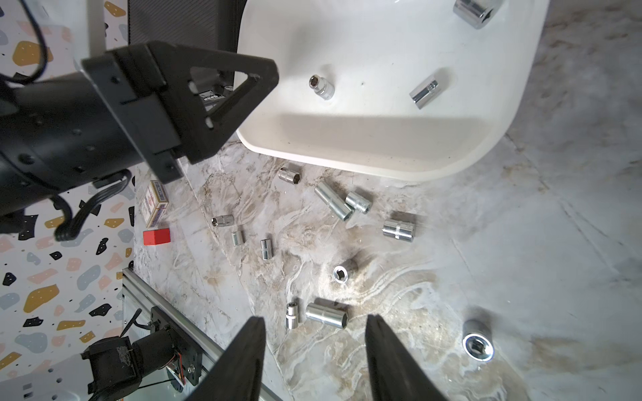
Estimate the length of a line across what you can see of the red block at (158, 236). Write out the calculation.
True size: about 5.6 cm
Endpoints: (143, 238), (169, 235)
Size in the image = sqrt((169 - 143)^2 + (238 - 235)^2) = 26 px
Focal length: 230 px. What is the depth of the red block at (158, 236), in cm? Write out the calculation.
Depth = focal length * true size / size in the image = 230 * 5.6 / 26 = 49.5 cm
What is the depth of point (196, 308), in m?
0.428
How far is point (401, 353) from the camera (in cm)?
7.1
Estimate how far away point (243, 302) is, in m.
0.350
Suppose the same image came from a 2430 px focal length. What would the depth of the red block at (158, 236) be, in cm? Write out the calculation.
Depth = focal length * true size / size in the image = 2430 * 5.6 / 26 = 523.4 cm
